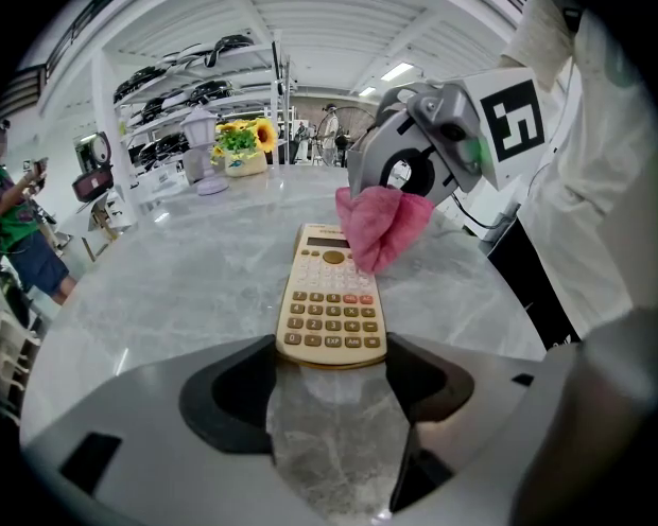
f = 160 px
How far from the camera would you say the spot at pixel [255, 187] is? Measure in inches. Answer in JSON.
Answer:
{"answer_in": 13}
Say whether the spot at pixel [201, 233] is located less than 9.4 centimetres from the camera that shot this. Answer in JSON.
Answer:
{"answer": false}
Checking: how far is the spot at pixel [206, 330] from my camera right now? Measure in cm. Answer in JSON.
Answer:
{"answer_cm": 10}
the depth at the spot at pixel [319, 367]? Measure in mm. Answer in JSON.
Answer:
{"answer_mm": 89}
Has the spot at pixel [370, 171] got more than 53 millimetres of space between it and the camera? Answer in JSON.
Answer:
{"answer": true}
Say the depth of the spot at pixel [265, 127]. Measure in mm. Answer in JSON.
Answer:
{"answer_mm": 328}
